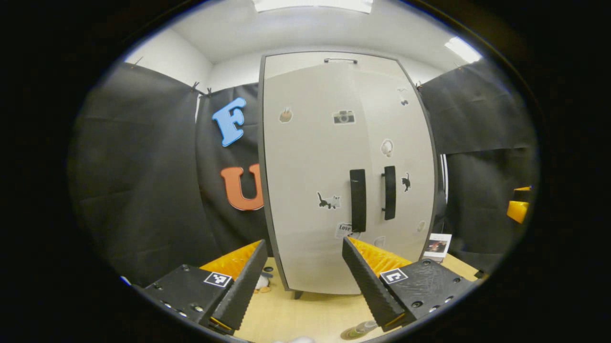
Is point (175,189) set back farther from the camera than point (410,128)? Answer yes or no.
yes

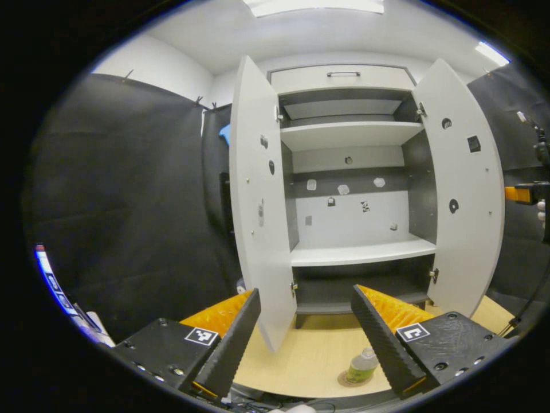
Is point (236,191) set back farther from the camera than point (392,244)? Answer yes or no.
no

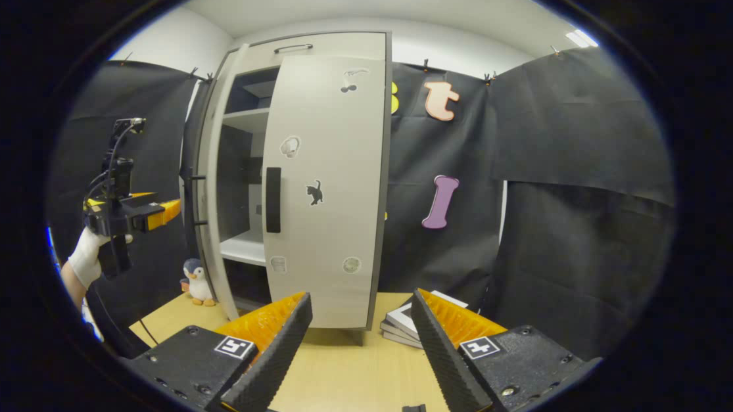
Is point (363,92) set back farther from the camera than point (230,196)? Answer yes or no.
no

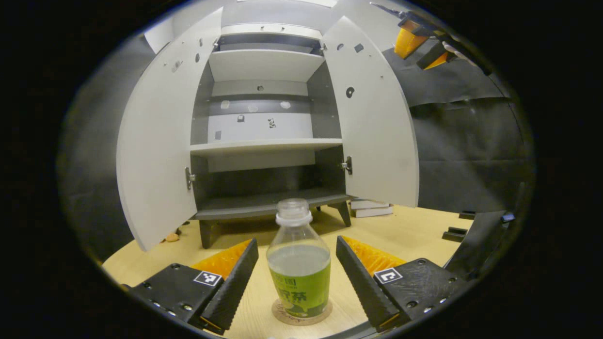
Is point (292,126) set back farther from the camera than point (316,196)? Answer yes or no.
yes

